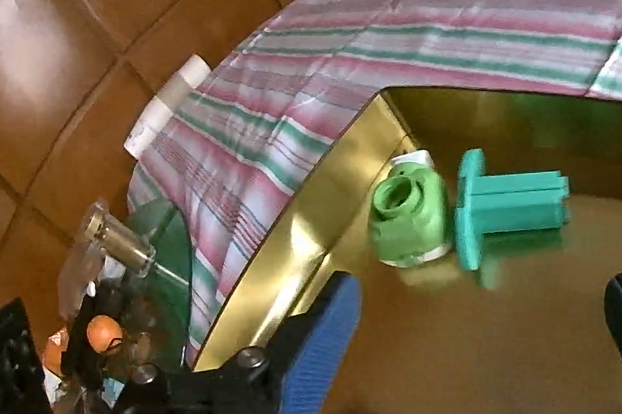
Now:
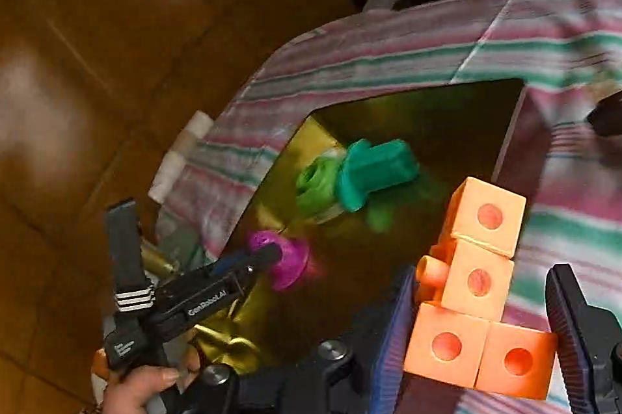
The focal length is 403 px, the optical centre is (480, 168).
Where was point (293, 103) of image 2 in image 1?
[327, 65]
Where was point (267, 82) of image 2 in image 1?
[287, 34]
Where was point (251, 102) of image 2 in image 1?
[264, 55]
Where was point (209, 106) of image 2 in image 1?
[210, 51]
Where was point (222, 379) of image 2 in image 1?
on the gripper
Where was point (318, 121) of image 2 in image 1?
[390, 105]
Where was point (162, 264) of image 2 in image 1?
[132, 249]
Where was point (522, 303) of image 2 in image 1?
out of view
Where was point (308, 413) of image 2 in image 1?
on the gripper
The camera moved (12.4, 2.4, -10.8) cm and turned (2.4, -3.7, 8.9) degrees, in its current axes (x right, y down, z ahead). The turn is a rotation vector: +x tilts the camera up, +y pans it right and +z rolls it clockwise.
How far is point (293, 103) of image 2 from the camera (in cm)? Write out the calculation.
In image 1: (327, 65)
Lens distortion: too large to triangulate
Depth by eye: about 59.0 cm
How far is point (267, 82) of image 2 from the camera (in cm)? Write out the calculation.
In image 1: (287, 34)
Lens distortion: too large to triangulate
Depth by eye: about 75.0 cm
